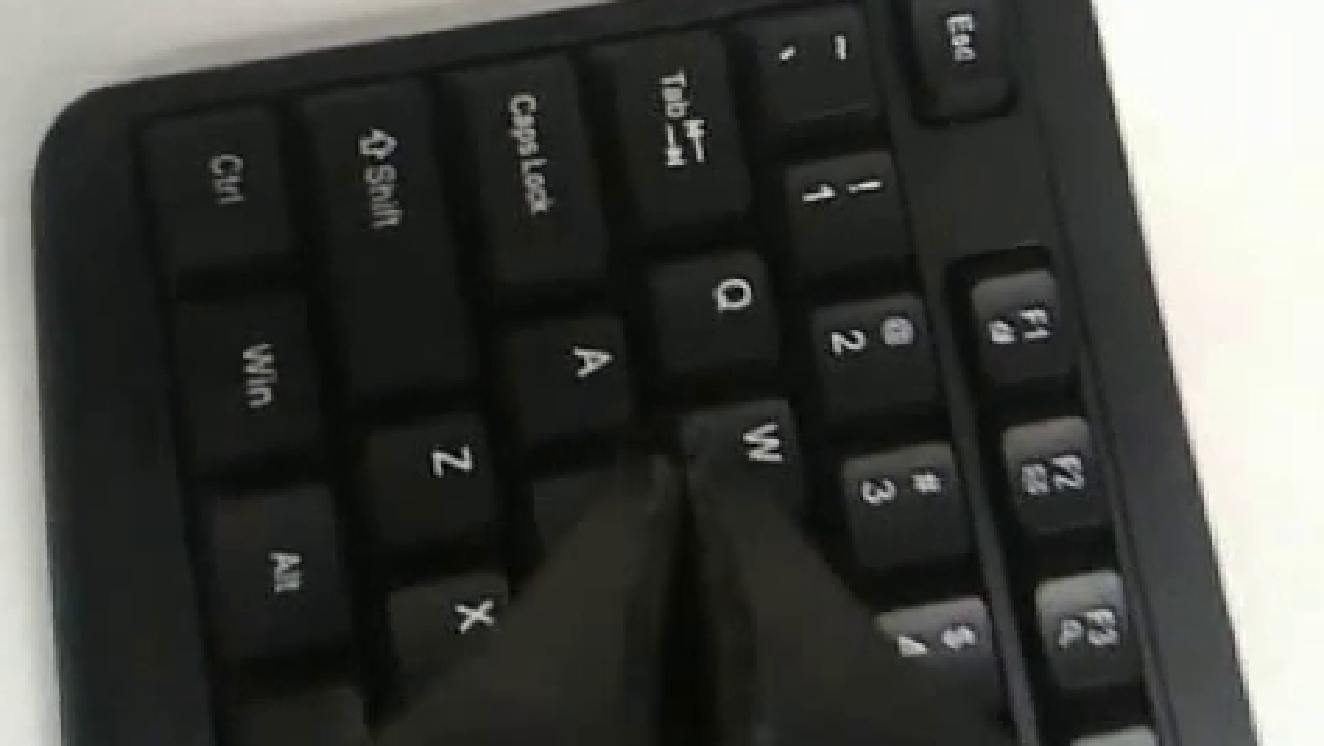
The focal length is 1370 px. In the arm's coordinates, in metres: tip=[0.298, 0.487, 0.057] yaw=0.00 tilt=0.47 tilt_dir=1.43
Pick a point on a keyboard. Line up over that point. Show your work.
Keyboard: at (800, 222)
Spot straight below the gripper: (630, 545)
Offset right in the image ≈ 0.019 m
Offset up in the image ≈ 0.043 m
Image right, in the arm's axes = (cos(yaw), sin(yaw)) = (cos(0.00), sin(0.00)) = (1.000, 0.000)
Image up, in the arm's axes = (-sin(yaw), cos(yaw)) = (0.000, 1.000)
Move = offset right * image right + offset up * image up = 0.019 * (1.000, 0.000) + 0.043 * (0.000, 1.000) = (0.019, 0.043) m
New position = tip + move = (0.298, 0.487) + (0.019, 0.043) = (0.317, 0.530) m
Length of the move = sqrt(0.019^2 + 0.043^2) = 0.047 m
Lined up to begin with (within 0.02 m)? 0.047 >= 0.02, so no
